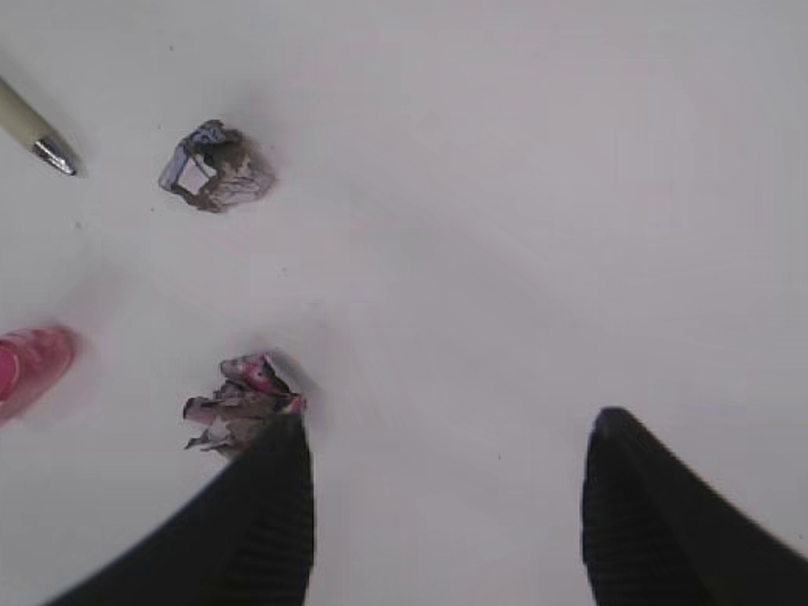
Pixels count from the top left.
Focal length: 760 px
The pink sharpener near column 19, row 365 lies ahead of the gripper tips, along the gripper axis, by 13 centimeters.
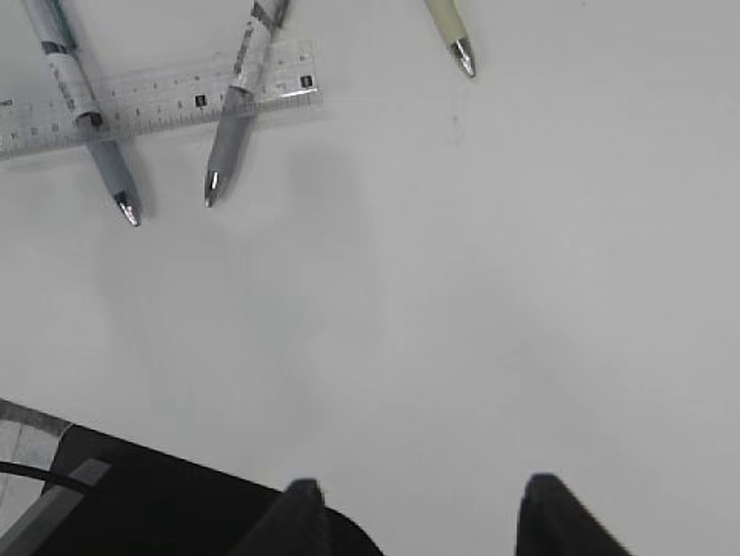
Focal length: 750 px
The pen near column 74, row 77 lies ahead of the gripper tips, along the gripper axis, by 28 centimeters.
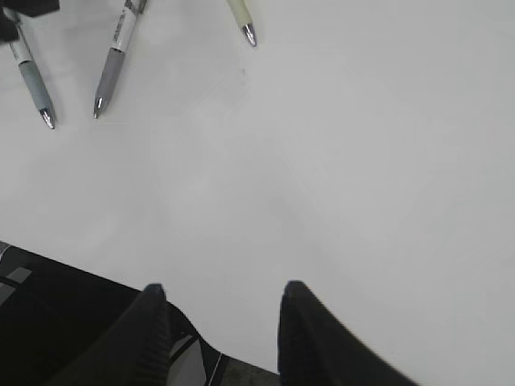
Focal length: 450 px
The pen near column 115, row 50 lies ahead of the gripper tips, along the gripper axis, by 27 centimeters.
